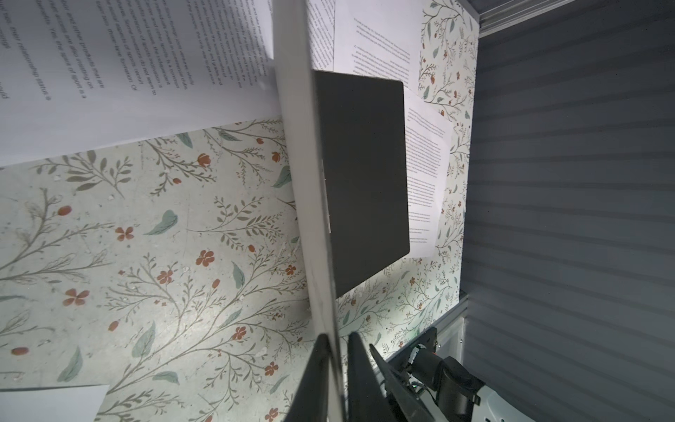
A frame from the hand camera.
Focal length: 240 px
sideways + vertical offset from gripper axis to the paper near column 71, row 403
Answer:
Left: 8.4 in and down: 5.0 in.
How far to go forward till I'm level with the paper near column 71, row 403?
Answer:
1.9 in.
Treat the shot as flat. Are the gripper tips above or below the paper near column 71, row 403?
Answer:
Above.
